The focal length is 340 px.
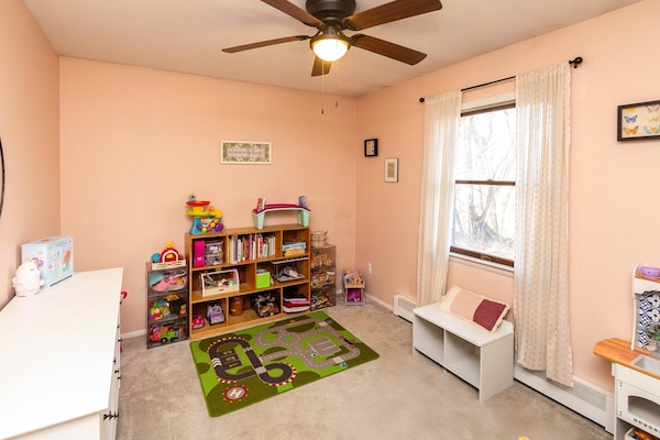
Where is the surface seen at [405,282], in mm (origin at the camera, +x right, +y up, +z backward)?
(822, -674, -3643)

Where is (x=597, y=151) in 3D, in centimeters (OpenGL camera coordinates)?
(166, 43, -205)

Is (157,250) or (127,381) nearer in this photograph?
(127,381)

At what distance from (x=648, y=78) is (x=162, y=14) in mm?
2864

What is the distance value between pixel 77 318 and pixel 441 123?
9.62 ft

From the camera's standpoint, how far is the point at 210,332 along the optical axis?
326 centimetres

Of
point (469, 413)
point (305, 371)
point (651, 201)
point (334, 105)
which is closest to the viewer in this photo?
point (651, 201)

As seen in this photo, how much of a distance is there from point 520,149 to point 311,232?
94.3 inches

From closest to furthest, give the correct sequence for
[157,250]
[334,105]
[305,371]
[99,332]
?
[99,332] < [305,371] < [157,250] < [334,105]

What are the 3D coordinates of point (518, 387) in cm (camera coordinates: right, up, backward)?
(139, -123, -245)

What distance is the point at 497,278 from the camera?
2.69 m

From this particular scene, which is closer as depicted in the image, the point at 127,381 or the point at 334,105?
the point at 127,381

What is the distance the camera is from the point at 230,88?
3.48m

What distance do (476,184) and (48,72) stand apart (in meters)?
3.43

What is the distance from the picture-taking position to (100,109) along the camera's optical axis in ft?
9.74

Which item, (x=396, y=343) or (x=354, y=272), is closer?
(x=396, y=343)

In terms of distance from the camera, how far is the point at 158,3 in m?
1.98

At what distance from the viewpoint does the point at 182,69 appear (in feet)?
10.4

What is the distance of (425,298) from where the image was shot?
3.23 metres

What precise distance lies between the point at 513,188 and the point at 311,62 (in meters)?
1.99

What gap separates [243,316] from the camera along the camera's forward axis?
3589 mm

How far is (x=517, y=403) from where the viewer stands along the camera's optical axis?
2.28 metres

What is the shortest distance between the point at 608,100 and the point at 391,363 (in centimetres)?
237
